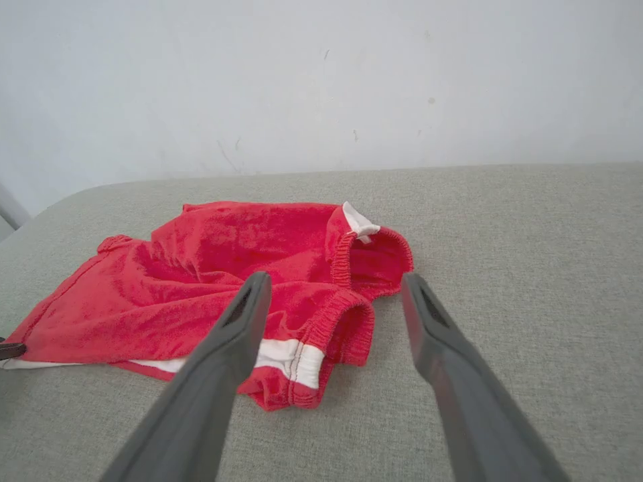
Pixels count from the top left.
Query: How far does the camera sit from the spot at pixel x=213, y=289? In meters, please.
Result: 0.255 m
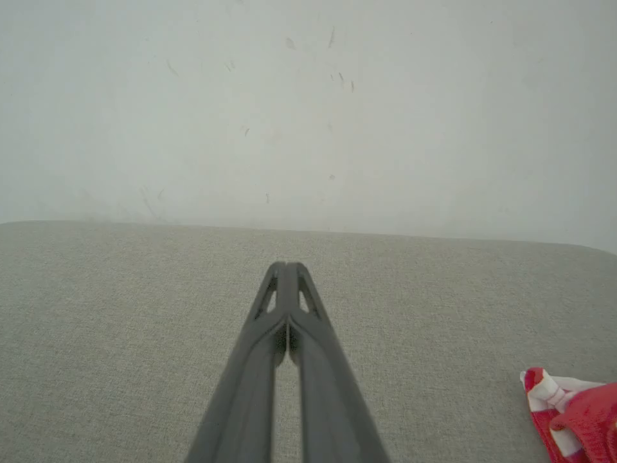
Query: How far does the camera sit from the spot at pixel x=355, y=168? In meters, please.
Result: 0.575 m
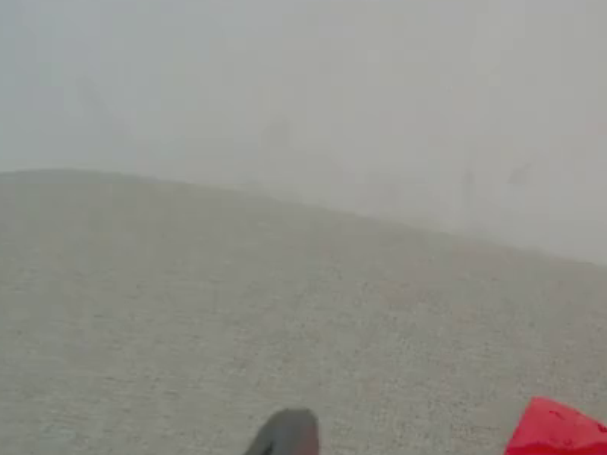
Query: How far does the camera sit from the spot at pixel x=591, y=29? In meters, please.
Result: 0.481 m
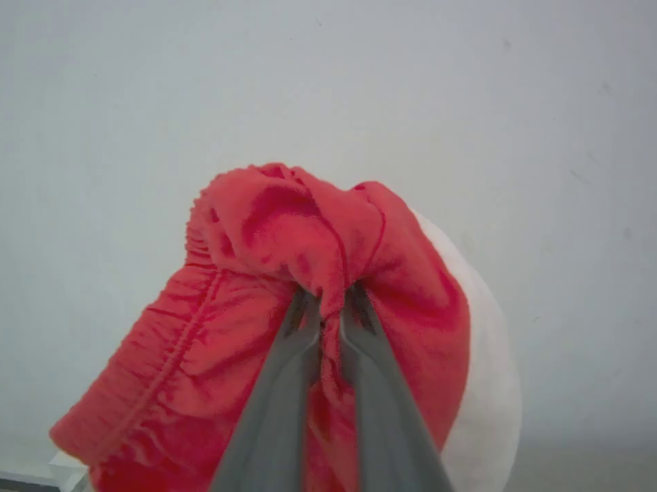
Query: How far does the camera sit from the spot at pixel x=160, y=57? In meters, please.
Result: 0.360 m
